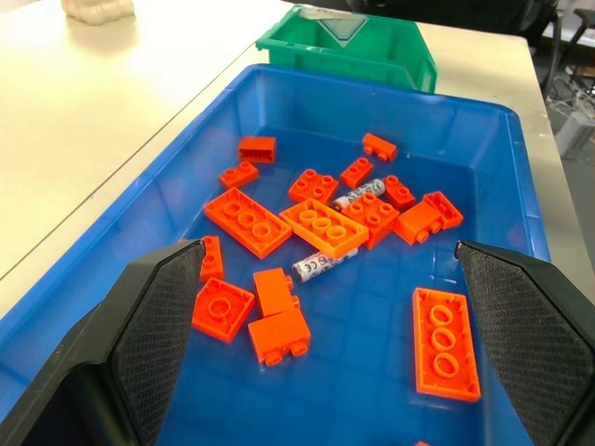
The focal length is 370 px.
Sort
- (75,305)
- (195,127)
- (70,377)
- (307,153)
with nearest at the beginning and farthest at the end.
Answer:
(70,377) → (75,305) → (195,127) → (307,153)

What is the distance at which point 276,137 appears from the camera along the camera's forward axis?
0.345 meters

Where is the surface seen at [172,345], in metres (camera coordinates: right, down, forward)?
(-0.026, 0.025, 0.076)

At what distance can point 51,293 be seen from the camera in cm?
16.2

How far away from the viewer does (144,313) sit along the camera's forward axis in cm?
6.5

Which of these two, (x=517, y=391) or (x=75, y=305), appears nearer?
(x=517, y=391)

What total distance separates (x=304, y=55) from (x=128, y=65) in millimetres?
258

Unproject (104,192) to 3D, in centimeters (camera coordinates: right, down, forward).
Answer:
(-15.1, -2.7, 28.9)

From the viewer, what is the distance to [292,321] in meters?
0.201

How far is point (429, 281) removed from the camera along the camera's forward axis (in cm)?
23.9

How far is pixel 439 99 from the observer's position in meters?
0.301

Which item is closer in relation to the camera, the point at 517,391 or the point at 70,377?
the point at 70,377

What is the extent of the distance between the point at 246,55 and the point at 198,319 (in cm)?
40.5

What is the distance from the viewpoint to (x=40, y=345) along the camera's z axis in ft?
0.529

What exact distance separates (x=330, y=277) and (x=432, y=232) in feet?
0.277

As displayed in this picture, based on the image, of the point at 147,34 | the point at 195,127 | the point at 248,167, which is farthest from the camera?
the point at 147,34

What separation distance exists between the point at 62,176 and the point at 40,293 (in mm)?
183

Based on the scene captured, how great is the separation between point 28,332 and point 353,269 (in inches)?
6.97

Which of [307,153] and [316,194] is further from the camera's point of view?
[307,153]

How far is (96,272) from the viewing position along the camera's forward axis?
185 millimetres

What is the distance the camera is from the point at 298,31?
40.9 cm

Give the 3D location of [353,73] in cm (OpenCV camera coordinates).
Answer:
(5.2, -13.6, 32.3)

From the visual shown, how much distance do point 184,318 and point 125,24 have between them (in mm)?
609
